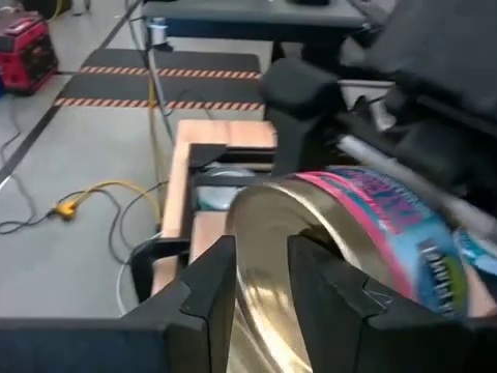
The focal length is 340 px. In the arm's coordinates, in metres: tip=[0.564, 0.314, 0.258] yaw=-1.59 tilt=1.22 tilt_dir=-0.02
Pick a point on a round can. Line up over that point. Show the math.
Round can: pixel (346, 206)
Going straight down, the gripper lands at: (259, 295)
Offset right in the picture ~ 0.022 m
Offset up in the picture ~ -0.002 m
Picture right, in the arm's axes = (cos(yaw), sin(yaw)) = (cos(-1.59), sin(-1.59)) = (-0.019, -1.000)
Picture up, in the arm's axes = (-sin(yaw), cos(yaw)) = (1.000, -0.019)
Move = offset right * picture right + offset up * picture up = 0.022 * (-0.019, -1.000) + (-0.002) * (1.000, -0.019) = (-0.002, -0.022) m
Target = tip + move = (0.564, 0.314) + (-0.002, -0.022) = (0.562, 0.292) m
Distance to move = sqrt((-0.002)**2 + (-0.022)**2) = 0.022 m
Lined up to begin with (within 0.02 m)? 0.022 >= 0.02, so no
